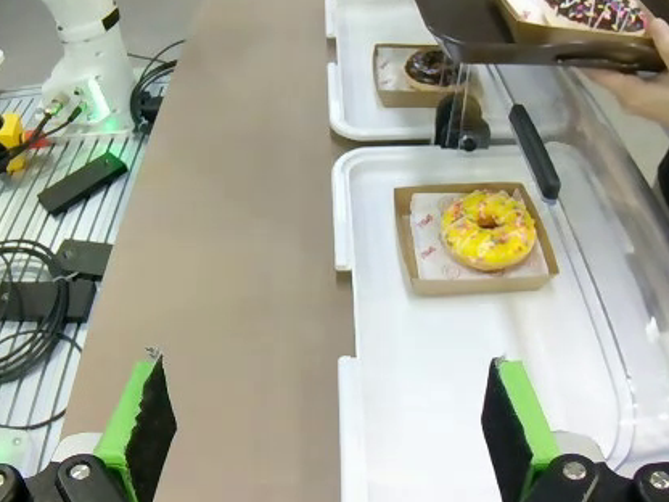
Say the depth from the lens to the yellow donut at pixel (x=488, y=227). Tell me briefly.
Roughly 56.8 cm from the viewpoint.

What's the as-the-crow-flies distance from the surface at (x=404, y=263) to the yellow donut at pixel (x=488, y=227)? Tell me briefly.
Roughly 9.1 cm in a straight line.

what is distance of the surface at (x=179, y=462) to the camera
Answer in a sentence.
It's roughly 43.8 cm from the lens.

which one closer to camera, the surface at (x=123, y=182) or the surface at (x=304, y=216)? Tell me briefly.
The surface at (x=304, y=216).

